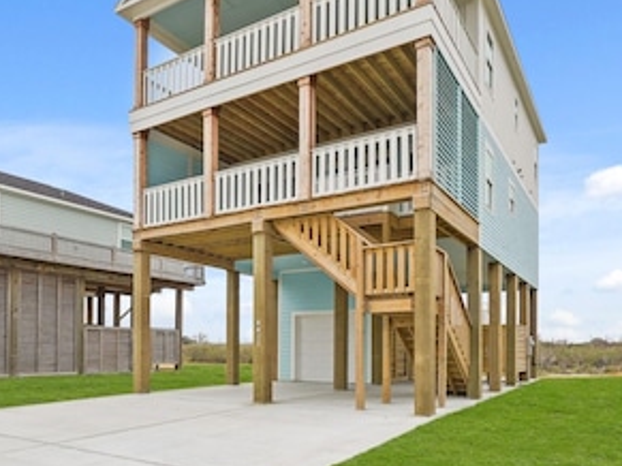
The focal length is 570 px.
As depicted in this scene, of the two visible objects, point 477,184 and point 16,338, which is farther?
point 16,338

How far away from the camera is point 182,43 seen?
51.5 ft

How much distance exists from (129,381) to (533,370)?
13.2 metres

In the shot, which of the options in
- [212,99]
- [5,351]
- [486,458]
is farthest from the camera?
[5,351]

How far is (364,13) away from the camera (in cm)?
1055

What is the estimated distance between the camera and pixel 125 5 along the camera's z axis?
13968mm

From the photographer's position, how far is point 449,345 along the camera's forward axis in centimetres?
1085

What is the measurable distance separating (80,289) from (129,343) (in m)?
3.19

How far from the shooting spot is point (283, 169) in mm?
11169

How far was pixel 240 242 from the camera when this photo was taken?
13.5 m

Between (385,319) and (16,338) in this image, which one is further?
(16,338)

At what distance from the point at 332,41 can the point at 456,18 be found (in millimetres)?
2678

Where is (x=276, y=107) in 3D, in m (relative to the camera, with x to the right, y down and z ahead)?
(-0.71, -2.69, 12.56)

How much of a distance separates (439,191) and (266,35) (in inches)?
195

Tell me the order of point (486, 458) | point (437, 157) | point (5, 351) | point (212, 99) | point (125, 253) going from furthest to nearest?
1. point (125, 253)
2. point (5, 351)
3. point (212, 99)
4. point (437, 157)
5. point (486, 458)

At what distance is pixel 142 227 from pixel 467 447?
30.4 ft

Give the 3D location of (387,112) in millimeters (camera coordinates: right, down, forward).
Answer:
(1787, -2742, 13148)

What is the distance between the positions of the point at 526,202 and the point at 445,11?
10019 mm

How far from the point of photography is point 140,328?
1273cm

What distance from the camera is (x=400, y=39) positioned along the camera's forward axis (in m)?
9.76

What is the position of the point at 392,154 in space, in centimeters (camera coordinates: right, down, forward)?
(140, -132, 976)

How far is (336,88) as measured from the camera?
1184 centimetres

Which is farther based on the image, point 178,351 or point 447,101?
point 178,351
